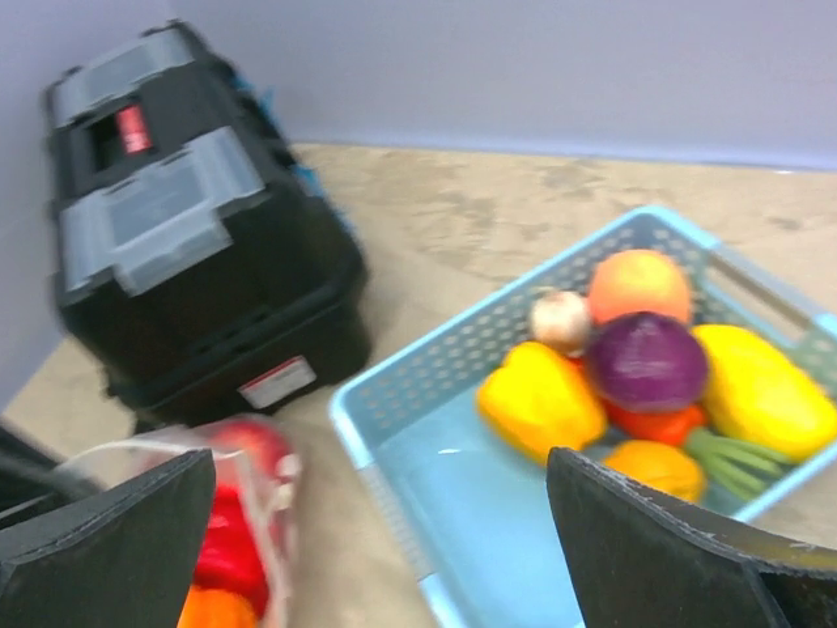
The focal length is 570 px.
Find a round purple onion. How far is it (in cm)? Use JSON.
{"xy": [646, 363], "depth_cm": 34.6}
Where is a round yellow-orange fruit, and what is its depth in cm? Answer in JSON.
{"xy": [638, 280], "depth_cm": 40.0}
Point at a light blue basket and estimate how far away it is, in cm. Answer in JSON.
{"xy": [458, 489], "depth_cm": 42.7}
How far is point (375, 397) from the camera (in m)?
0.43
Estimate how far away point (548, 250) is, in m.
0.55
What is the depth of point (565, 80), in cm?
57.0
